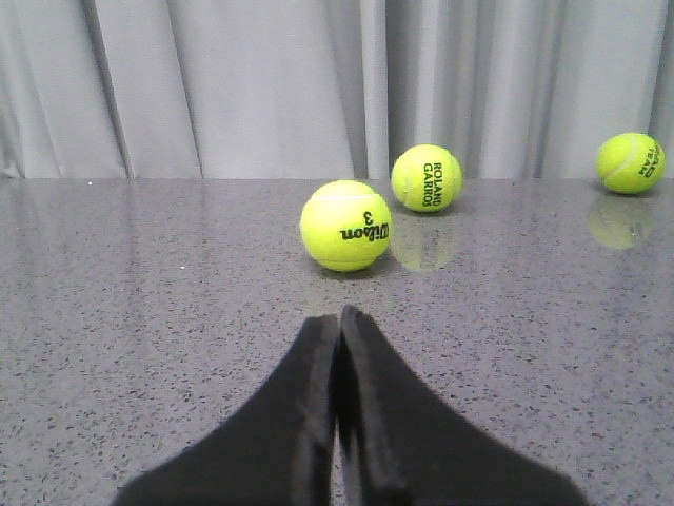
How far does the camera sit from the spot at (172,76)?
24.6 inches
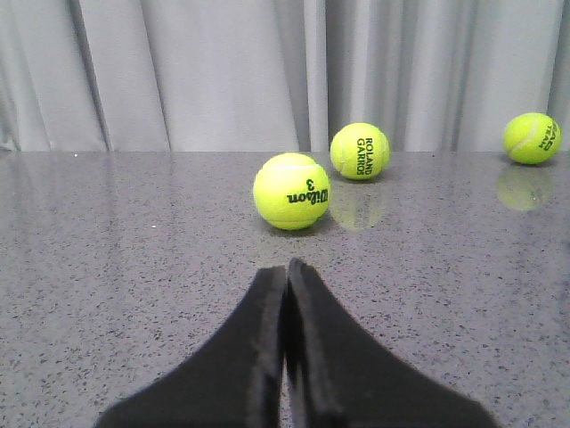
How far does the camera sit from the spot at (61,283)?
12.7 inches
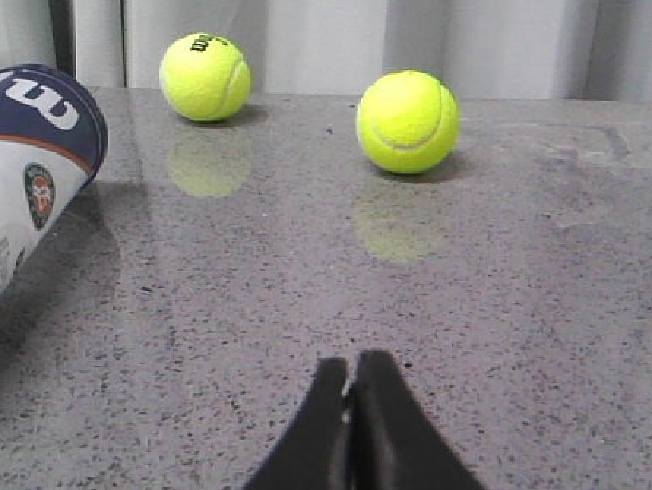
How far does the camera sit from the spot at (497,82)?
25.9 inches
